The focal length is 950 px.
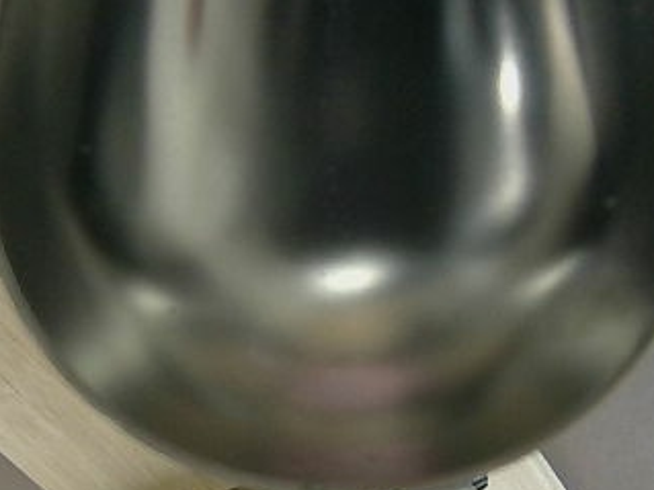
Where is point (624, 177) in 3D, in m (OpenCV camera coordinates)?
(0.039, -0.009, 0.130)

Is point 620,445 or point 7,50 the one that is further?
point 620,445

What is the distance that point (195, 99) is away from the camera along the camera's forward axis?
0.119 m

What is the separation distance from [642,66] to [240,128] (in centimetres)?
6.4

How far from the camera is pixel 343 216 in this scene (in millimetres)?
116

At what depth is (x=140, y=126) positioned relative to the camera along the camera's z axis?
119mm

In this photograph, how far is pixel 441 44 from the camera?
12.1 cm

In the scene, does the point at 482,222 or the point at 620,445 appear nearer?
the point at 482,222

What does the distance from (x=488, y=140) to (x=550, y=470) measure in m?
0.372

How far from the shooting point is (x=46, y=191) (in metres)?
0.118

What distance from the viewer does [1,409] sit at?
45.1 cm

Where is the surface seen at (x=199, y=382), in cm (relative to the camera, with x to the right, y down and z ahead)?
(-1.5, 1.6, 11.2)

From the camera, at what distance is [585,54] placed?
13.1 centimetres

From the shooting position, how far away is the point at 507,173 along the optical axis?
0.121 metres

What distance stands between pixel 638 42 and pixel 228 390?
0.082 metres

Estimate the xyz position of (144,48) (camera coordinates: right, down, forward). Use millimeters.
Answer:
(-23, -25, 121)

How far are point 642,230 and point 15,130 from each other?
3.36 inches

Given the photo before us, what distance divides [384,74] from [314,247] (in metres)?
0.023

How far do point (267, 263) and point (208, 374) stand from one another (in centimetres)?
1.5

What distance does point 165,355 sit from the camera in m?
0.113

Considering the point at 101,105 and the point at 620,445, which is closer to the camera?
the point at 101,105
